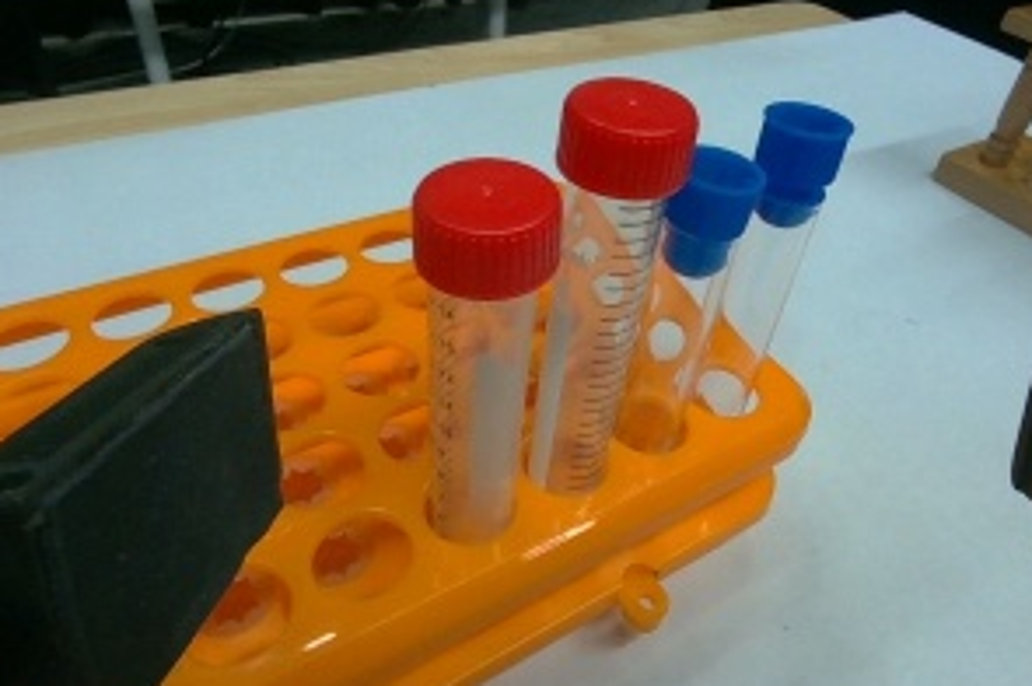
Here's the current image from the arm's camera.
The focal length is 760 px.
Pushing the blue cap at x=806, y=131 rightward: does that bring it nearer the image centre? Answer in JSON. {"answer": "no"}
To tow the blue cap at x=806, y=131 toward the nearer side edge of the picture, do you pull it left? Answer in JSON. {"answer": "no"}
